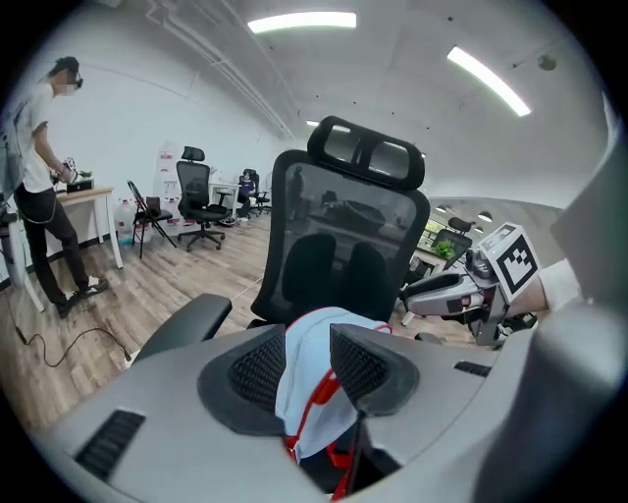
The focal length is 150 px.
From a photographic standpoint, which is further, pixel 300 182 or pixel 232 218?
pixel 232 218

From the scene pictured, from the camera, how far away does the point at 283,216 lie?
409mm

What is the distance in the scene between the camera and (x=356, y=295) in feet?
1.478

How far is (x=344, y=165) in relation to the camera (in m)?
0.400

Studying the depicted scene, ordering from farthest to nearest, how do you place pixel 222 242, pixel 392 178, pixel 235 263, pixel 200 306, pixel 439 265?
pixel 222 242 → pixel 235 263 → pixel 439 265 → pixel 392 178 → pixel 200 306

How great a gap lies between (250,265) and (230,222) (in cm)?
144.5

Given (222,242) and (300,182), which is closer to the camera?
(300,182)

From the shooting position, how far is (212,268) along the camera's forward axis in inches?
52.89

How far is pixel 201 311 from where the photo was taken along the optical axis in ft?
0.763

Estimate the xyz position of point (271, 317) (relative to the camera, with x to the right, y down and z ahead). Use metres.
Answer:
(-0.133, 0.214, 0.454)

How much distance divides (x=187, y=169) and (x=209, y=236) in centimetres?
88.7

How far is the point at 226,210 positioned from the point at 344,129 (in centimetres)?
184.7

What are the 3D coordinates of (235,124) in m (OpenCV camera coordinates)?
(-1.680, -2.853, 2.453)

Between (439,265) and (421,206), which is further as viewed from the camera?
(439,265)

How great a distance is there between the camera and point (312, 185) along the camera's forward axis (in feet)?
1.339

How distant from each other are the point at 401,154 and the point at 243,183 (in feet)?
12.396

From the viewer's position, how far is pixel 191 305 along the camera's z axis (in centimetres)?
23.6

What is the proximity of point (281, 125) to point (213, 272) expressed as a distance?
4439mm

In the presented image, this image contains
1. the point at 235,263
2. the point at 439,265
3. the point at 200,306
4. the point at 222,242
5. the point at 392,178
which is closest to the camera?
the point at 200,306

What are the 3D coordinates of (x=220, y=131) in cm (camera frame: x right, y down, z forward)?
(-182.8, -243.4, 217.8)

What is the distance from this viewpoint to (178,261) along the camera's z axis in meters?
1.242

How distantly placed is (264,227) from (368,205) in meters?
2.878

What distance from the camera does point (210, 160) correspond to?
2.307 metres
